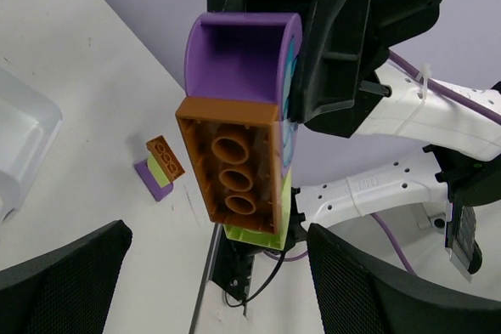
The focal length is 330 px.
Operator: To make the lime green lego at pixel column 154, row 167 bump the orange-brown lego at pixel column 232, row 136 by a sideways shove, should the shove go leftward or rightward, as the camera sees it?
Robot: Rightward
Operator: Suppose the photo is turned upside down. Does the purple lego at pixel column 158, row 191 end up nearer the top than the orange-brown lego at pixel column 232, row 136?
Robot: Yes
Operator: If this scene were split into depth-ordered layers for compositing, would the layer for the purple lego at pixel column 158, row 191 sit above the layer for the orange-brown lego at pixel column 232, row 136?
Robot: No
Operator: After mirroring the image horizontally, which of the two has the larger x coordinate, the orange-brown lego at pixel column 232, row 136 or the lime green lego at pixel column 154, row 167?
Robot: The lime green lego
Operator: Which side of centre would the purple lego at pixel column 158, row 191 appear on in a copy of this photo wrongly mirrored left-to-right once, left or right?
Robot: Right
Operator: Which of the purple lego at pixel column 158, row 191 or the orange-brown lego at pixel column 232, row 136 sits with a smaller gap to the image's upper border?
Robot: The orange-brown lego
